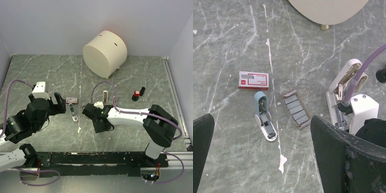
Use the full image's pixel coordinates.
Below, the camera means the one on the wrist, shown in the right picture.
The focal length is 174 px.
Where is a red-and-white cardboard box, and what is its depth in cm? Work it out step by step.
Pixel: (253, 79)
Edge pixels: (238, 79), (268, 81)
Size in pixels = √((268 − 238)² + (81 − 79)²) = 30 px
Physical size ≈ 6.7 cm
Distance from the camera = focal length × physical size / size in pixels = 174 × 6.7 / 30 = 38.9 cm
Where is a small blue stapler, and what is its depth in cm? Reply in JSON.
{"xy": [265, 120], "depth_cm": 36.8}
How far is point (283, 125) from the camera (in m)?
0.393
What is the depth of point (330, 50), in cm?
50.0
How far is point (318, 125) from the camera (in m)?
0.126
